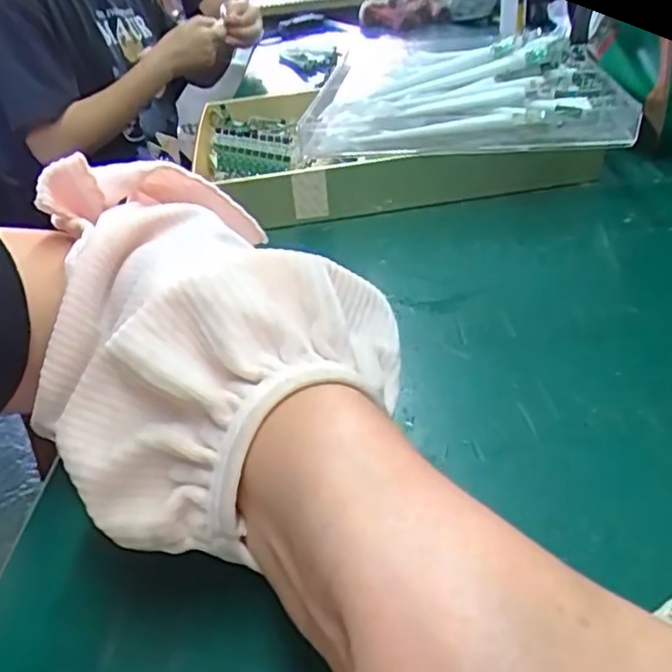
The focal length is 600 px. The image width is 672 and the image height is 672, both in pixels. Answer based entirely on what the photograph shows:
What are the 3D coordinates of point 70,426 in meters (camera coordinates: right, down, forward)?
(-0.088, 0.030, 0.201)

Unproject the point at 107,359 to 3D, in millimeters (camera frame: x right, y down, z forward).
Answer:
(-76, 8, 202)

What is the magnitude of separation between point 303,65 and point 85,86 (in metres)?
0.34

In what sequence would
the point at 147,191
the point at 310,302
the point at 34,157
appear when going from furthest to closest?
1. the point at 34,157
2. the point at 147,191
3. the point at 310,302

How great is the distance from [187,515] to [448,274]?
0.822ft

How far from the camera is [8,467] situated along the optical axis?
1.38m

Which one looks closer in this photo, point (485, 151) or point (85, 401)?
point (85, 401)

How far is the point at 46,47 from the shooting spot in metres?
0.88

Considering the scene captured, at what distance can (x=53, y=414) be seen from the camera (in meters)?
0.24

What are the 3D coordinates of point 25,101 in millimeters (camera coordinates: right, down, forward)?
(-441, -333, 859)

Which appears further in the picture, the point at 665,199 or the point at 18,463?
the point at 18,463

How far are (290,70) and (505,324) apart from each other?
84.4cm

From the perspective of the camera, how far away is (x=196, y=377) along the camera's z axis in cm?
18.4

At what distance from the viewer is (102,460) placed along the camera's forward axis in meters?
0.19

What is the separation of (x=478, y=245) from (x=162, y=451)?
29.3cm

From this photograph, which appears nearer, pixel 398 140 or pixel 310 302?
pixel 310 302

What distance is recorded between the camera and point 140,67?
1.02 metres

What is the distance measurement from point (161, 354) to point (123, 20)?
1.04 metres

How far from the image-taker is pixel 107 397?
0.20 m

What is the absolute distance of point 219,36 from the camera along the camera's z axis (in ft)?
3.19

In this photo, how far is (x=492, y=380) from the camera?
0.997ft

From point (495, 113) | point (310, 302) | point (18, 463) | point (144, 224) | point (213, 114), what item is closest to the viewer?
point (310, 302)

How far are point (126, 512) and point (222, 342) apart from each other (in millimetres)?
60
